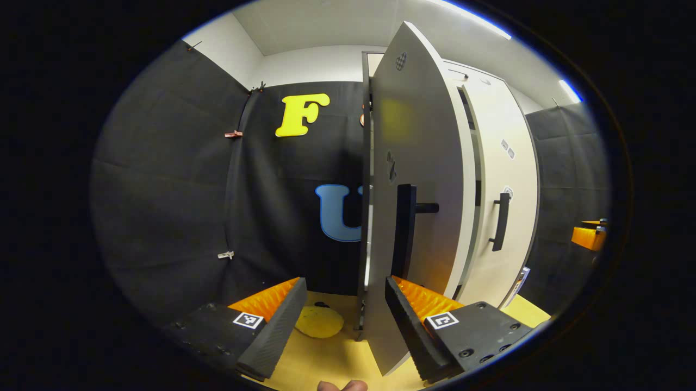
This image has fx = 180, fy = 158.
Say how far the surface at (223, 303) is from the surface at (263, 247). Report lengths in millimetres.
roughly 455 millimetres
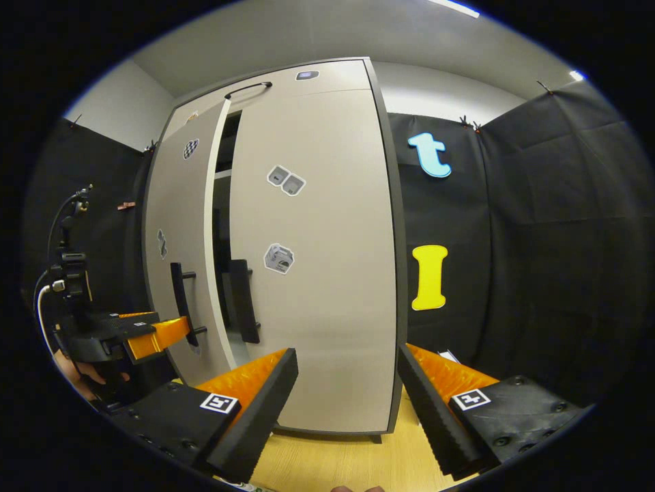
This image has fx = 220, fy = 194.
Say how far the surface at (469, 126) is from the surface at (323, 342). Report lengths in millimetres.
roughly 1362 millimetres
